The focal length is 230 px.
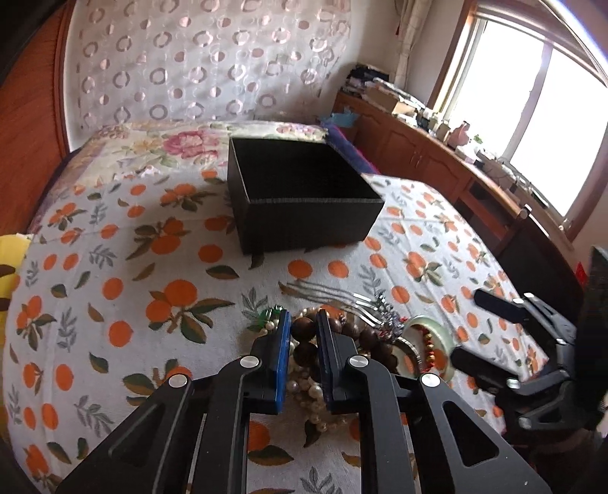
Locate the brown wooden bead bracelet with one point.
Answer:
(304,330)

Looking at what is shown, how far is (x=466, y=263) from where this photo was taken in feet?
0.931

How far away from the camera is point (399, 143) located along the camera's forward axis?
1.398 m

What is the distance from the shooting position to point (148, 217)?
0.646 feet

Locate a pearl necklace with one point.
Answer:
(312, 395)

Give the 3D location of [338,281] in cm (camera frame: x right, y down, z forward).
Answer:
(3.0, 2.0, 20.4)

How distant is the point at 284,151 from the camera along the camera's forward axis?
10.14 inches

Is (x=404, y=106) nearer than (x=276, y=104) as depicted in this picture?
Yes

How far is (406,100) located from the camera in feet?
4.275

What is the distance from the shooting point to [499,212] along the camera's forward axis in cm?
93.4

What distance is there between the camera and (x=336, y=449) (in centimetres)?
11.2

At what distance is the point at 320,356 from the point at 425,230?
0.287 m

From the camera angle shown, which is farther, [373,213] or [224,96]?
[224,96]

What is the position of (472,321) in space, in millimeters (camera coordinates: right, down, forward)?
(194, 73, 211)

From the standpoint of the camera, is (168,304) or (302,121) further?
(302,121)

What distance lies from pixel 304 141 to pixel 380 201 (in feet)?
0.409

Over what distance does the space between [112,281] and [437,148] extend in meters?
1.563

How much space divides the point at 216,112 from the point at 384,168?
56.93 inches

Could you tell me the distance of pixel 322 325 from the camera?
99 mm

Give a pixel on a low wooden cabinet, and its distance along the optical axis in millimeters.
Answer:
(418, 152), 1284 millimeters
